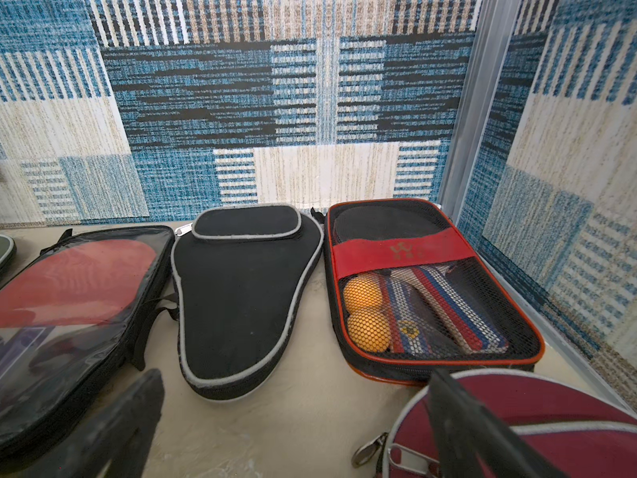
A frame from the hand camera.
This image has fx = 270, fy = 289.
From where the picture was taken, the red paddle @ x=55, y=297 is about 10.5 inches away.
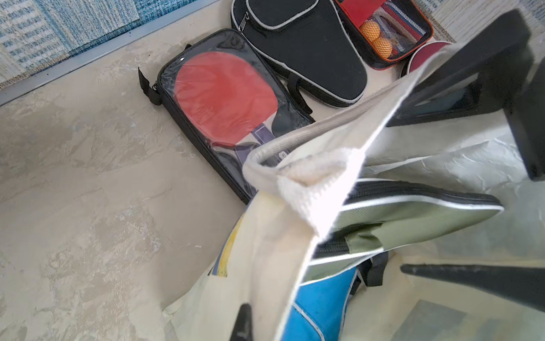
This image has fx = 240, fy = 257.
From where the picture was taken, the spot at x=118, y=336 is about 10.9 inches away.
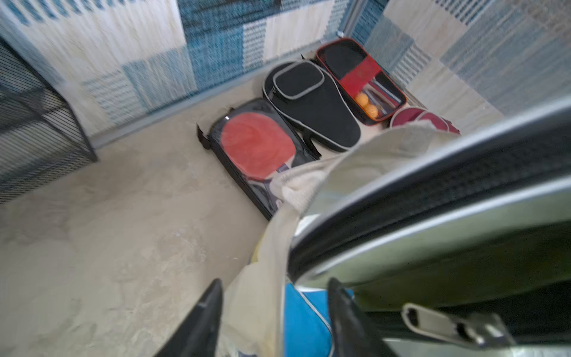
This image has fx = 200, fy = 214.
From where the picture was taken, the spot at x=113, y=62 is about 13.8 inches away.
